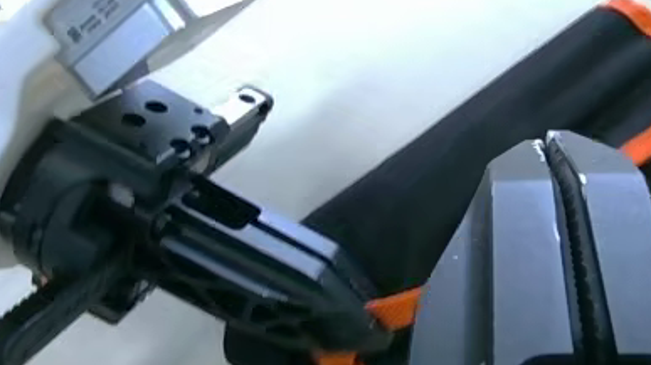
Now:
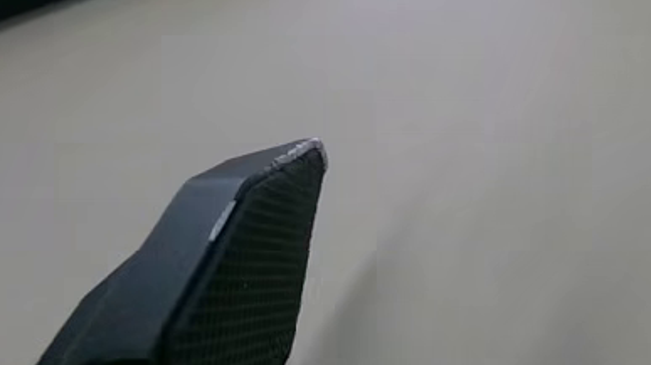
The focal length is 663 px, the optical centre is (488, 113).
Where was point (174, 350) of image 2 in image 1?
on the gripper
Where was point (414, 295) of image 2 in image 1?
out of view
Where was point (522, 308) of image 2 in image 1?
out of view
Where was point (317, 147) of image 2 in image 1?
on the gripper
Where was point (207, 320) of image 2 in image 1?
on the gripper
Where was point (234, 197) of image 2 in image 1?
on the gripper
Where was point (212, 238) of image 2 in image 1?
on the gripper
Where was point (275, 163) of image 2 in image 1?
on the gripper
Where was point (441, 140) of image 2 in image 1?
out of view
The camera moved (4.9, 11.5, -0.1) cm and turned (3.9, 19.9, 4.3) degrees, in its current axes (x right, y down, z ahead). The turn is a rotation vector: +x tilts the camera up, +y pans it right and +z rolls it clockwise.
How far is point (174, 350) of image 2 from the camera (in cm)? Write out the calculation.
Same point in image 1: it moves with the camera, so can't triangulate
Depth by eye ≈ 5.7 cm
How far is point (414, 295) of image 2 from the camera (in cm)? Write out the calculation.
Same point in image 1: out of view, so can't triangulate
Depth by eye ≈ 13.3 cm
